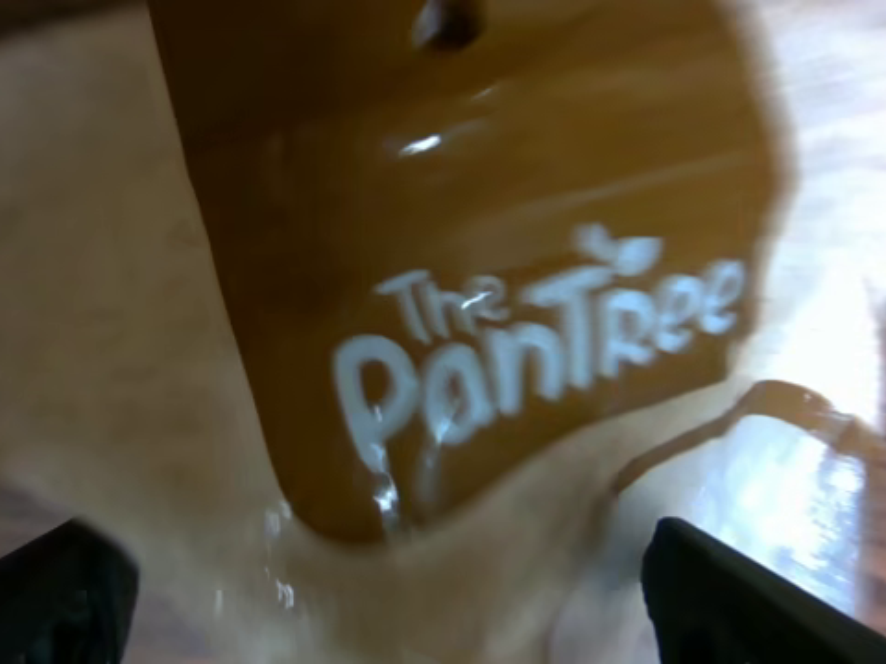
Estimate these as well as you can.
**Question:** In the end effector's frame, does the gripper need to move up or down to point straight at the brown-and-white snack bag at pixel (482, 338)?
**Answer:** Up.

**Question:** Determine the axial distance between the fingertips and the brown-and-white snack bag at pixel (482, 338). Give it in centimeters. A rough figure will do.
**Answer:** 2 centimeters.

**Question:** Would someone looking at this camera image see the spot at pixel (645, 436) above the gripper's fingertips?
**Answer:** Yes.

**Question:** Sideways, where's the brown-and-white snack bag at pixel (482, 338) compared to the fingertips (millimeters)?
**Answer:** Right 17 millimeters.

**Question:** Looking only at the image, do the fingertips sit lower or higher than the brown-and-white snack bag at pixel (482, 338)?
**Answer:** Lower.

